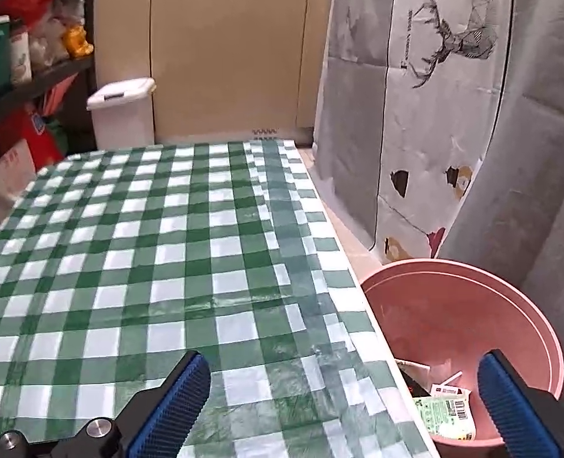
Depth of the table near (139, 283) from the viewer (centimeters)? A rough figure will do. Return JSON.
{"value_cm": 34}

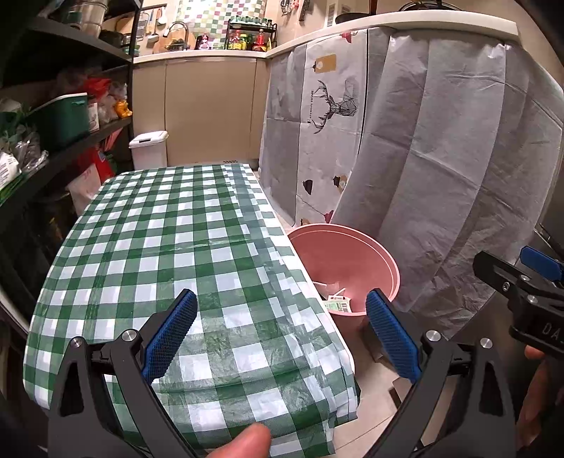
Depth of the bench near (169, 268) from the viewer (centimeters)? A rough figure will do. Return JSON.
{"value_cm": 29}

